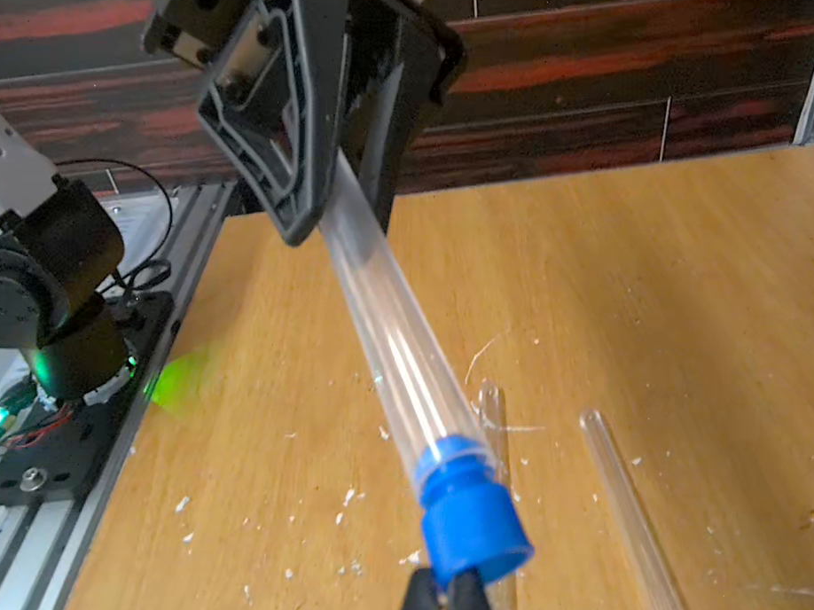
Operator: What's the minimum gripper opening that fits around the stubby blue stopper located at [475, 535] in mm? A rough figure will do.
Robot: The real-world width of the stubby blue stopper located at [475, 535] is close to 15 millimeters.
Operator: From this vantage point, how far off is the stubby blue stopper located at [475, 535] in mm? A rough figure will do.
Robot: The camera is separated from the stubby blue stopper located at [475, 535] by 94 millimeters.
